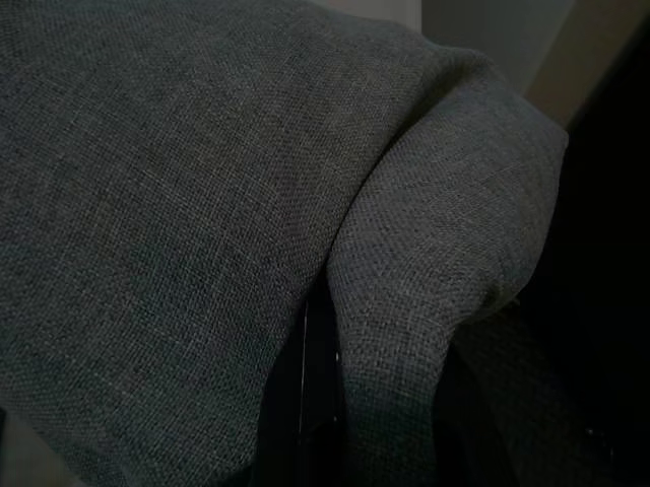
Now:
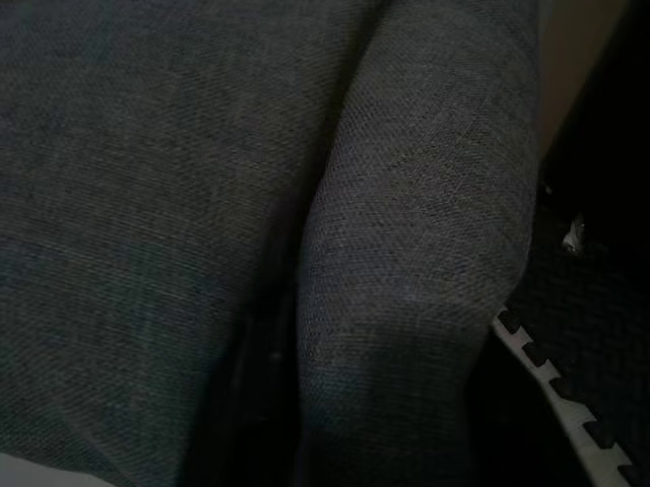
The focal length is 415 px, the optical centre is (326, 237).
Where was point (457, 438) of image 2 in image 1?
on the gripper
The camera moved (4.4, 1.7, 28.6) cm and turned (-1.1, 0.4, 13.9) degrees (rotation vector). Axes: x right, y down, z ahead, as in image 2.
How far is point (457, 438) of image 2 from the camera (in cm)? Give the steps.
Same point in image 1: it moves with the camera, so can't triangulate
Depth ≈ 6.1 cm
